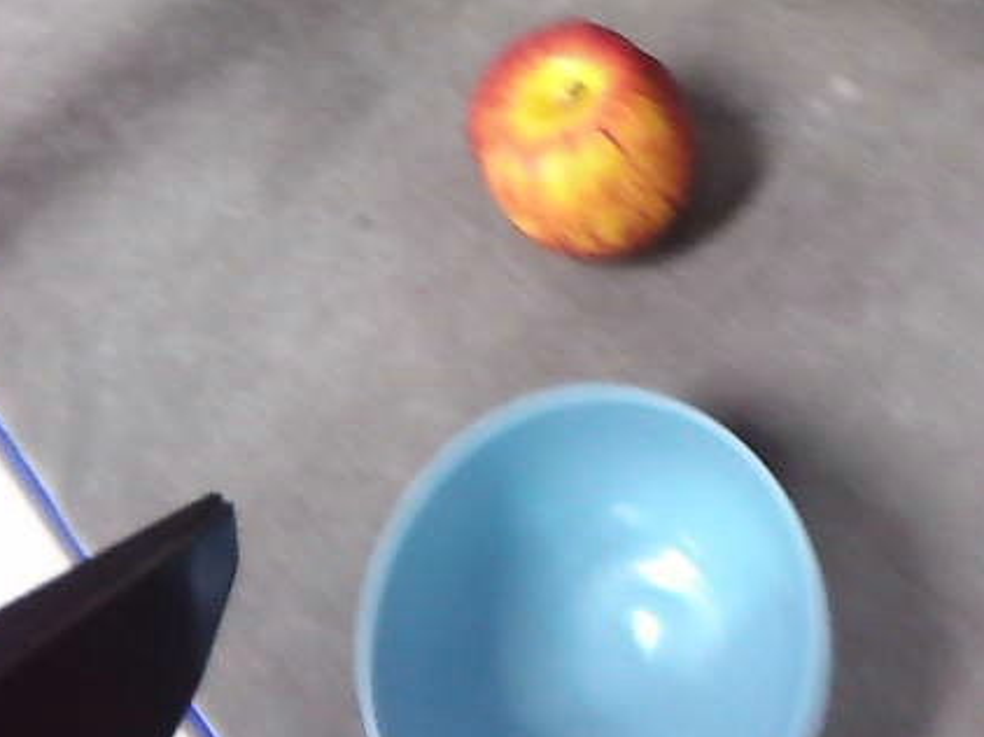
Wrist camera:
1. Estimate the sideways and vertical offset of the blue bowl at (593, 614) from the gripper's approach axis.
0.9 centimetres left, then 13.8 centimetres down
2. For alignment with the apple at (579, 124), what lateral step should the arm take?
1.3 centimetres left
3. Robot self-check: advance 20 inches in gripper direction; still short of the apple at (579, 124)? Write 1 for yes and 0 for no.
0
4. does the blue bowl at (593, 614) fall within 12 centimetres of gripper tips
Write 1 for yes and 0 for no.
0
